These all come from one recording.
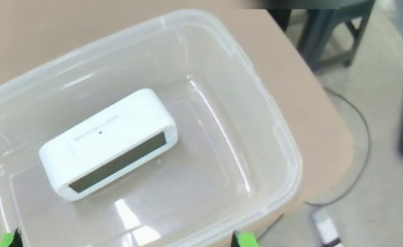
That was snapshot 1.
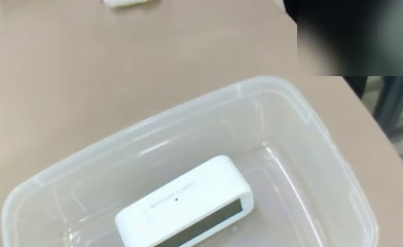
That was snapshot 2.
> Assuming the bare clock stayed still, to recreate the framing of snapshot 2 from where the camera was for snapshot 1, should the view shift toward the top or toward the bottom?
Toward the top.
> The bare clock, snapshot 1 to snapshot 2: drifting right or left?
Right.
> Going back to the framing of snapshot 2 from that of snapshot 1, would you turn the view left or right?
Left.
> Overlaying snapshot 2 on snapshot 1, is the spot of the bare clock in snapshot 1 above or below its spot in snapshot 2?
Above.
